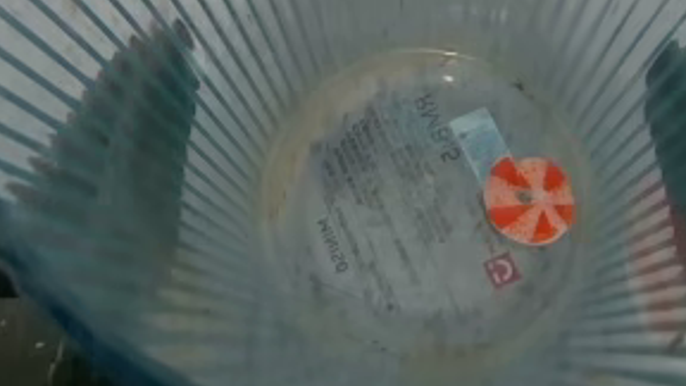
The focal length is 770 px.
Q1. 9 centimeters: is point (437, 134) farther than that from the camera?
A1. yep

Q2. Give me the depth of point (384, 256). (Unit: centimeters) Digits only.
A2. 15.7

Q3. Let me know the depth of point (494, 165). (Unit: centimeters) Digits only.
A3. 15.6

